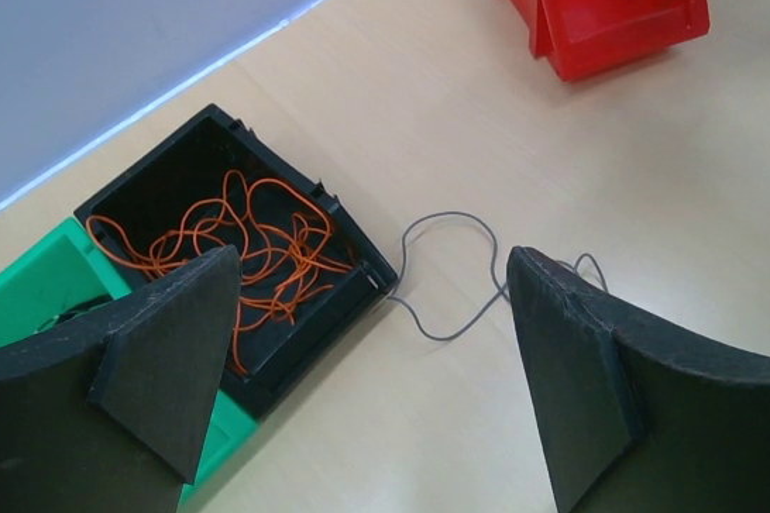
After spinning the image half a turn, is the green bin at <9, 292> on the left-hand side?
no
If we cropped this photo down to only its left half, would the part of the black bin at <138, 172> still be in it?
yes
